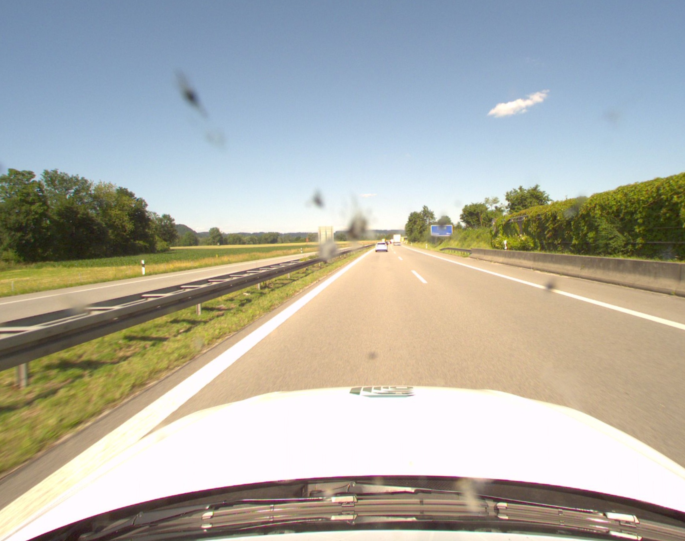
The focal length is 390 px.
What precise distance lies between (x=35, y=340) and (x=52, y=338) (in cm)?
17

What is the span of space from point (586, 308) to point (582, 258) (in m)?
8.15

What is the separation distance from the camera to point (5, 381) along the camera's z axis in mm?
4687

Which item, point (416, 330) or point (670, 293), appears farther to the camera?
point (670, 293)

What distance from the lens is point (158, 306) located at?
21.0ft

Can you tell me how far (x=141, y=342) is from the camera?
6.24 m

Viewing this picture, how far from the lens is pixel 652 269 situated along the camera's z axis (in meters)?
10.9

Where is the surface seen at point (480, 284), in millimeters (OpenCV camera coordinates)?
(4799, 454, 13035)

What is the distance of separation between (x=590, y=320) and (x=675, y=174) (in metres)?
8.95

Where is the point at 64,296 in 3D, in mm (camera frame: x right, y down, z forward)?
(-10150, 888, 15530)

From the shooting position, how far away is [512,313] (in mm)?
7711

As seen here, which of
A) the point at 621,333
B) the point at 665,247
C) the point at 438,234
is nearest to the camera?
the point at 621,333

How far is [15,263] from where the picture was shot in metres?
63.8

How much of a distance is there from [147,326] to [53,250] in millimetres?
86636

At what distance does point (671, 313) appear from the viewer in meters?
7.25

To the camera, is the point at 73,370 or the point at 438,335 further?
the point at 438,335

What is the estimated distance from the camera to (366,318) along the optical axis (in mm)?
7693

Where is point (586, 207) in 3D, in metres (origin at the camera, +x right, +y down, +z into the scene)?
(11.34, -2.85, 16.84)

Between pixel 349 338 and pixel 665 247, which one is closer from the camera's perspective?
pixel 349 338

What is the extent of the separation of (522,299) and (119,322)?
28.0 ft

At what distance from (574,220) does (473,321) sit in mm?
14695

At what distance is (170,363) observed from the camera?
5.21 metres

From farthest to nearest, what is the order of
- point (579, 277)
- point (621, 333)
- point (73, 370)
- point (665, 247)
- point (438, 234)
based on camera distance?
point (438, 234), point (579, 277), point (665, 247), point (621, 333), point (73, 370)
